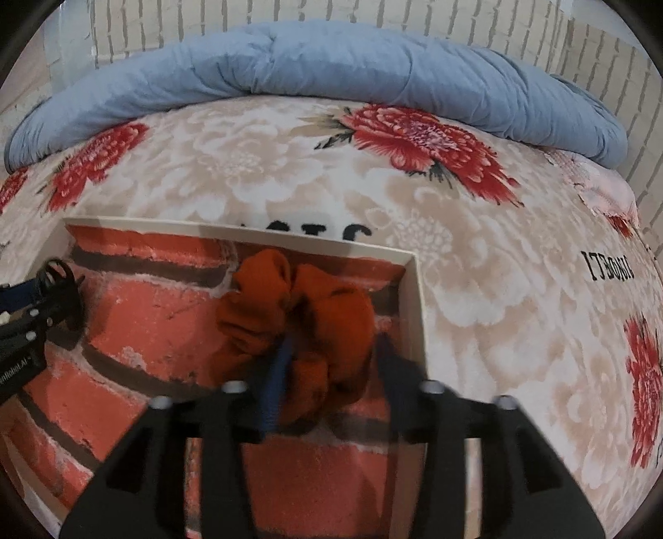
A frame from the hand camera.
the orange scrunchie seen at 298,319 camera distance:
13.1 centimetres.
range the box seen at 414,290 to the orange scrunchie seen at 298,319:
6.7 centimetres.
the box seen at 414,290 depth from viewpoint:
14.0 centimetres.
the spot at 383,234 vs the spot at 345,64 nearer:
The spot at 383,234.
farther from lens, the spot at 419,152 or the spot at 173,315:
The spot at 419,152.
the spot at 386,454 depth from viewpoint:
11.1 centimetres.
